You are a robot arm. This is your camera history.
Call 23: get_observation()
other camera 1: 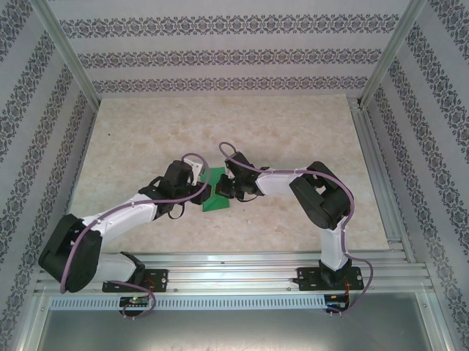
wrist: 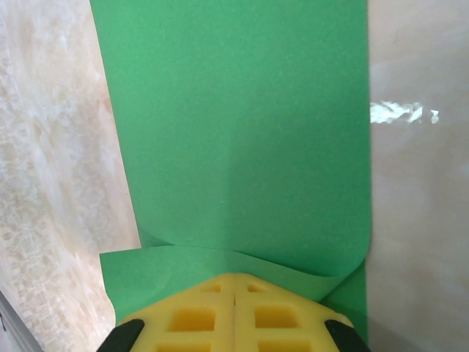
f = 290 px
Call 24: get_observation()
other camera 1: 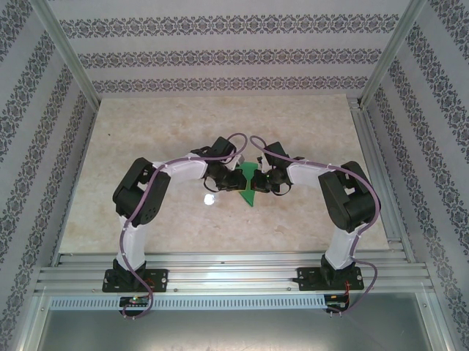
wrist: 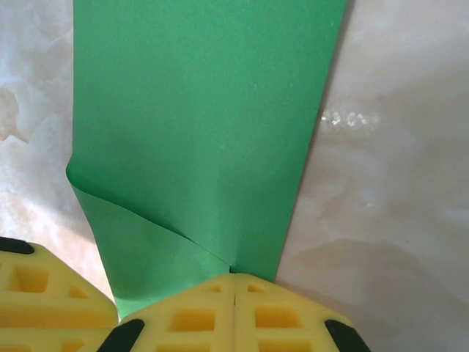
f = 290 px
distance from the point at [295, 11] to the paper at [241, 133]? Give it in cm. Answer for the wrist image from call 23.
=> 3.1
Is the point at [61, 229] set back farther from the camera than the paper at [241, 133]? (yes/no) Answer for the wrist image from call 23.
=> yes
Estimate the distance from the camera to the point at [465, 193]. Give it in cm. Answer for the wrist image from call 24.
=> 5.8
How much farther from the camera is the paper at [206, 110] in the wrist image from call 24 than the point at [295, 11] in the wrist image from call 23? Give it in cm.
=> 2.3
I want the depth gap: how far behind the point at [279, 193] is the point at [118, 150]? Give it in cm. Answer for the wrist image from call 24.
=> 2.8
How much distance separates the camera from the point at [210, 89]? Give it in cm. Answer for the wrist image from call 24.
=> 8.2
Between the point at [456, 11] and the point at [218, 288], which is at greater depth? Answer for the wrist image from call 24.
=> point at [218, 288]
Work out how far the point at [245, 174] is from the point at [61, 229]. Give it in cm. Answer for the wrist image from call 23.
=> 17.1
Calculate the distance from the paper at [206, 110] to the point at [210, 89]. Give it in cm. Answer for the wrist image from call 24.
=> 0.6
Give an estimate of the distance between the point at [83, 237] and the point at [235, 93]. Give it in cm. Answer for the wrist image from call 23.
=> 14.4
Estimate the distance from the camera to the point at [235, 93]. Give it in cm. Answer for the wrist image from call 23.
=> 7.7
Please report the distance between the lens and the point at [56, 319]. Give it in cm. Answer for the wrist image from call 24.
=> 8.0
